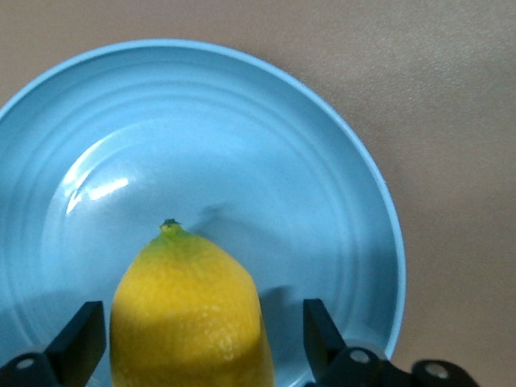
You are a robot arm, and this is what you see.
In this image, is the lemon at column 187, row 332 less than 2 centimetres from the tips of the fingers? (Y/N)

N

